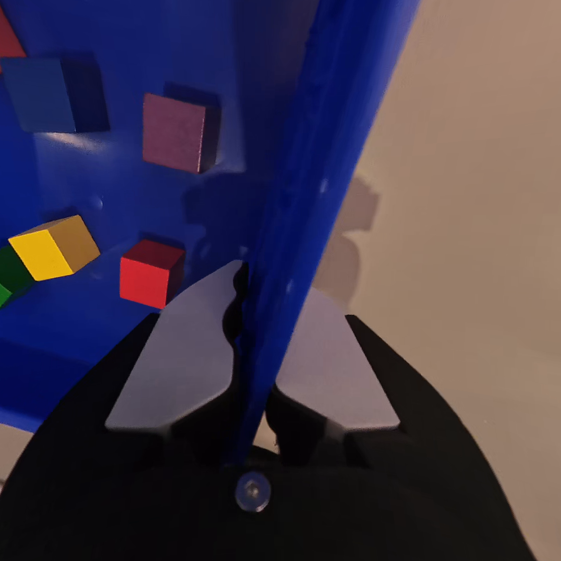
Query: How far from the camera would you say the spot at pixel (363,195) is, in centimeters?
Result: 14.9 centimeters
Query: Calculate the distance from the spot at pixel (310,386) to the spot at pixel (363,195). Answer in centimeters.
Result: 10.6 centimeters
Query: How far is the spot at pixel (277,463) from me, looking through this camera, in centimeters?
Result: 24.8 centimeters
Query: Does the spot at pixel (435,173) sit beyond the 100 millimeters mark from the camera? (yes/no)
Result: yes
